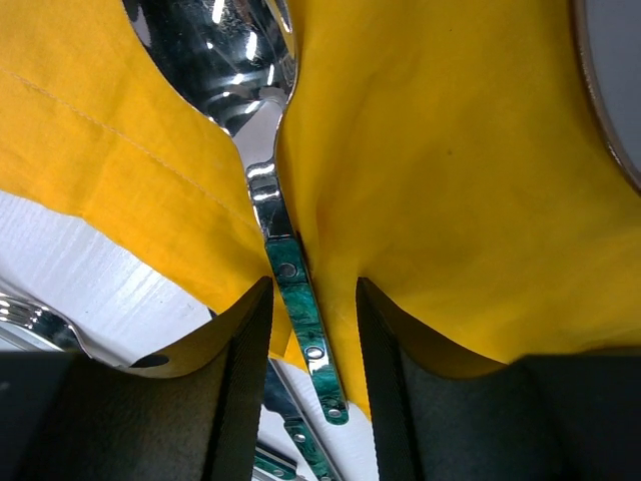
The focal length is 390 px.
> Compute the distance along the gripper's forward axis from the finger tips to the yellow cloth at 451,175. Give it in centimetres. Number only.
1.2
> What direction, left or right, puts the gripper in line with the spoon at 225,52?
left
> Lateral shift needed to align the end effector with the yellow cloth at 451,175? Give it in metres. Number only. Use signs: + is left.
-0.043
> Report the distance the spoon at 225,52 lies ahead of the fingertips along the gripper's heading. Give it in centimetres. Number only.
1.7
